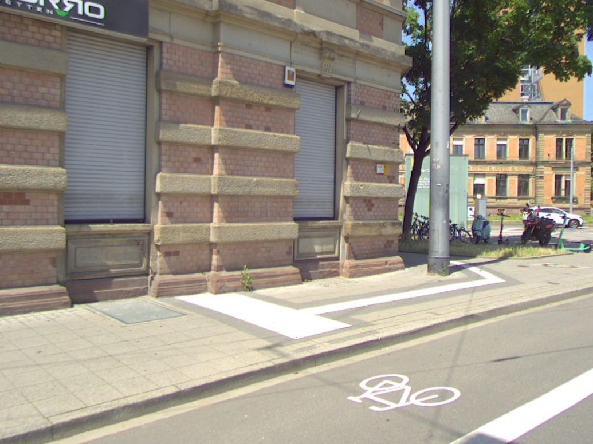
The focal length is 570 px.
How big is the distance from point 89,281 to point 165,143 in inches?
79.6

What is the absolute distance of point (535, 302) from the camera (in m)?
8.83

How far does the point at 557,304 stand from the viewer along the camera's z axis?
910cm

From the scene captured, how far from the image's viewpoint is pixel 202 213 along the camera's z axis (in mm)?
8179

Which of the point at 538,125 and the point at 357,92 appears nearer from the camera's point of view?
the point at 357,92

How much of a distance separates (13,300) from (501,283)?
7631 millimetres

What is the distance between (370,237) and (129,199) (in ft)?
15.5

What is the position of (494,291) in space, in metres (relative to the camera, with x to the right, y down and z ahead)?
(3.09, 1.04, 9.10)

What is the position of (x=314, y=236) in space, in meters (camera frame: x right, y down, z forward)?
(0.30, 0.23, 9.76)

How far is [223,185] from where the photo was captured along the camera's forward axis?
26.7 ft

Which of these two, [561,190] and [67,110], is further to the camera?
[561,190]

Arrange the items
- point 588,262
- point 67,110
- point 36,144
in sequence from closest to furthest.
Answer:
point 36,144
point 67,110
point 588,262

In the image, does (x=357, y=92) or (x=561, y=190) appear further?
(x=561, y=190)

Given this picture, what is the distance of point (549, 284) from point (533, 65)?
903 centimetres

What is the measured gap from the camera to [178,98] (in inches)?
308

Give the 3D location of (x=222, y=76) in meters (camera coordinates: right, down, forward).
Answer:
(-1.07, -2.00, 8.02)

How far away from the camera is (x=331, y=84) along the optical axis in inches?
398

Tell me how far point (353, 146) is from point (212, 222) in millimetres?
3190

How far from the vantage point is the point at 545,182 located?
6752 centimetres

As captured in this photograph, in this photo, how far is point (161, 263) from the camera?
7.71m

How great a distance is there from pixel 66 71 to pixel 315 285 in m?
4.70

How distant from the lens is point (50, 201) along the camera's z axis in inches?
262

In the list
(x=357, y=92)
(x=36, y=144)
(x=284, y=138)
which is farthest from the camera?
(x=357, y=92)
